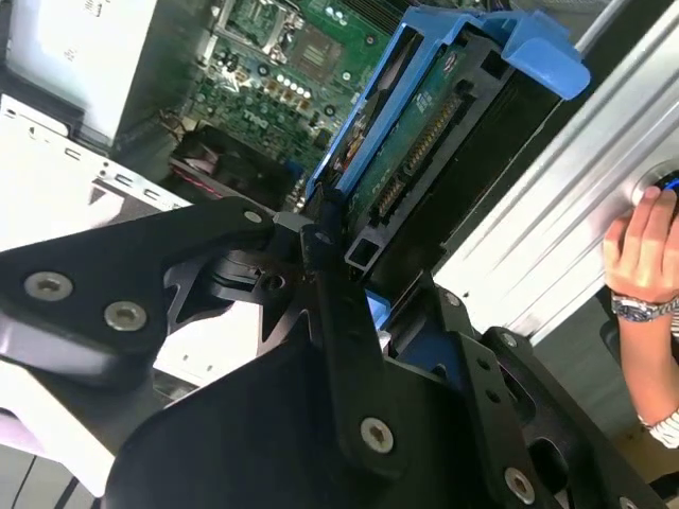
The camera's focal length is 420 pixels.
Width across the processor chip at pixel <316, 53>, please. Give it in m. 0.041 meters
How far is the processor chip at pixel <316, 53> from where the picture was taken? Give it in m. 0.394 meters
